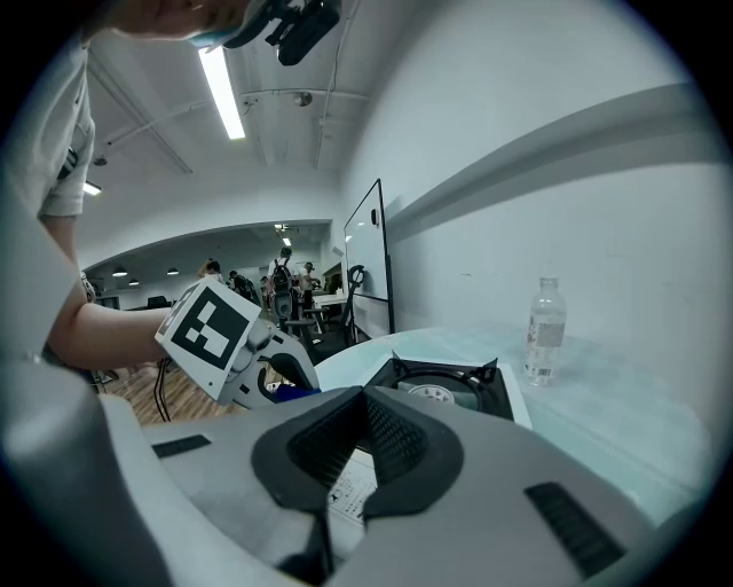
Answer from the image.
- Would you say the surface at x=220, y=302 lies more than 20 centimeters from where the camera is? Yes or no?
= No.
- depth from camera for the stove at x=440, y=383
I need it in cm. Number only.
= 24.5
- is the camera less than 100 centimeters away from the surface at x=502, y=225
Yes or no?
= Yes.
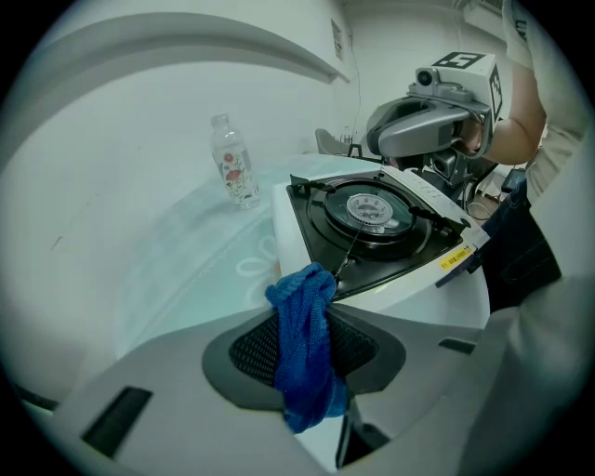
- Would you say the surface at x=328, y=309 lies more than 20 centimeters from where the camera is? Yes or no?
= No.
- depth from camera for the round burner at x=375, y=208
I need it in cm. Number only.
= 19.3
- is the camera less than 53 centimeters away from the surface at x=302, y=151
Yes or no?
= No.
